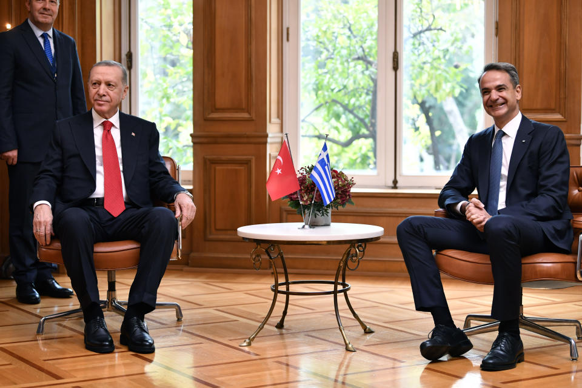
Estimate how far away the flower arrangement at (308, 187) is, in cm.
698.4
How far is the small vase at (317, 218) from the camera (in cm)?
703.5
